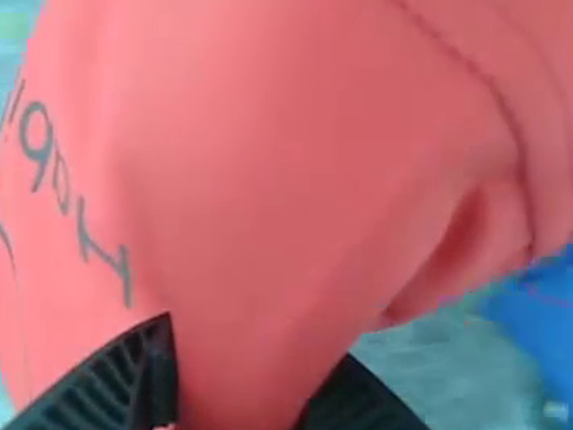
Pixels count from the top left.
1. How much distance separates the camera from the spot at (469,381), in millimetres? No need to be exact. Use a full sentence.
The distance from the camera to the spot at (469,381) comes out to 263 mm.
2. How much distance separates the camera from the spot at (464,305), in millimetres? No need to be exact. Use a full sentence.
The distance from the camera to the spot at (464,305) comes out to 261 mm.
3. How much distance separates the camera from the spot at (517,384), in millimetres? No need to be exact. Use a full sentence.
The distance from the camera to the spot at (517,384) comes out to 263 mm.
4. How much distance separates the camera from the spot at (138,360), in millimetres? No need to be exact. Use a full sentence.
The distance from the camera to the spot at (138,360) comes out to 115 mm.
